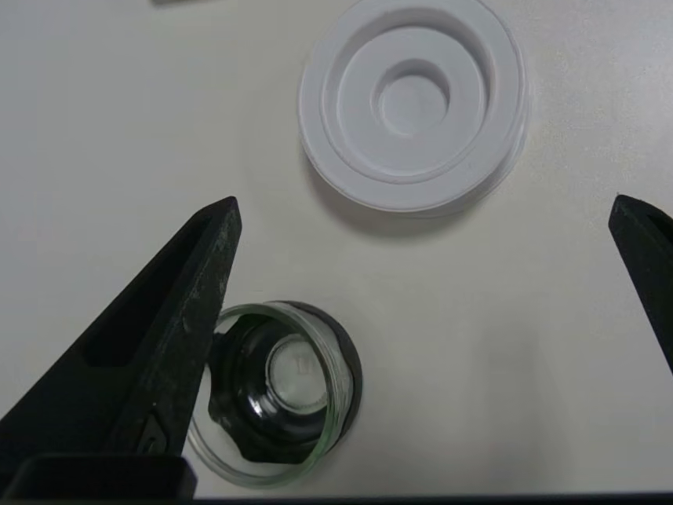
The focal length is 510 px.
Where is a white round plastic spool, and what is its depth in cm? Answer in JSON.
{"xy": [414, 82], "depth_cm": 23.8}
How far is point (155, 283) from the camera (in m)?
0.090
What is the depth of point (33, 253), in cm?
32.7
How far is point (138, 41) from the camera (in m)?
0.313
